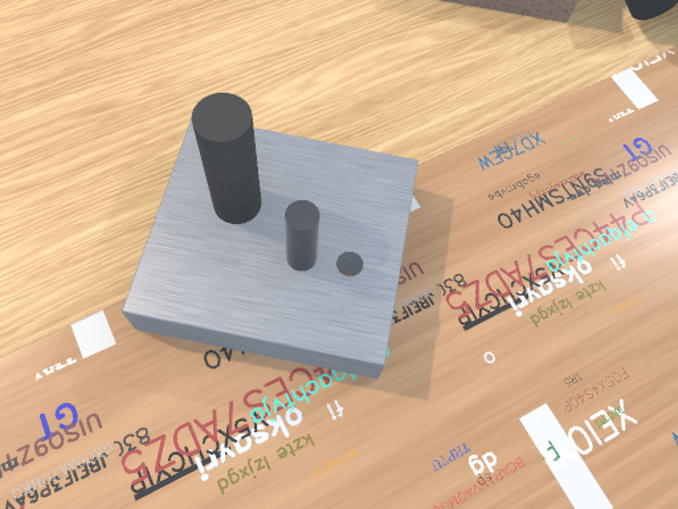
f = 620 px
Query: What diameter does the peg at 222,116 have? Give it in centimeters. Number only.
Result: 2.3
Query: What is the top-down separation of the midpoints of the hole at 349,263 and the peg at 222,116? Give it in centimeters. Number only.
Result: 6.1
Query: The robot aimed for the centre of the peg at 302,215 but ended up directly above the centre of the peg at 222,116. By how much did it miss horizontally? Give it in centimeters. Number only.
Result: 4.1
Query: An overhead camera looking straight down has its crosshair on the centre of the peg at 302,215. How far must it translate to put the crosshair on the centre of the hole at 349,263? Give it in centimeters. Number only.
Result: 2.2
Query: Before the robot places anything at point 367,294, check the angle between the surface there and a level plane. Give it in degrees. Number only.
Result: 0
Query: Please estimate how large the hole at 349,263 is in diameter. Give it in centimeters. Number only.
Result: 1.2
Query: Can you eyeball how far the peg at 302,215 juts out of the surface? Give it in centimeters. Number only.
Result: 4.1
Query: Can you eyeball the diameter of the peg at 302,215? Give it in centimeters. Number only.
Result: 1.4
